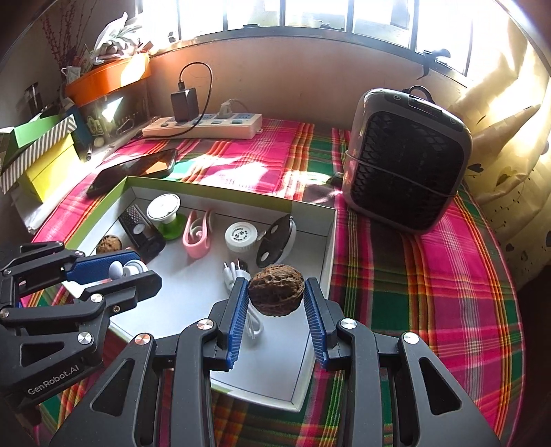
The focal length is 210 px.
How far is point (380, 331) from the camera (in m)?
0.134
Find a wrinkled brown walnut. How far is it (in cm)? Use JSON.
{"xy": [276, 294], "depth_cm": 10.3}
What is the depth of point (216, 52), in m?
0.353
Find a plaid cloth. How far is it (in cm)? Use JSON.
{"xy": [430, 292], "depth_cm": 15.2}
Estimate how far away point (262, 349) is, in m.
0.127
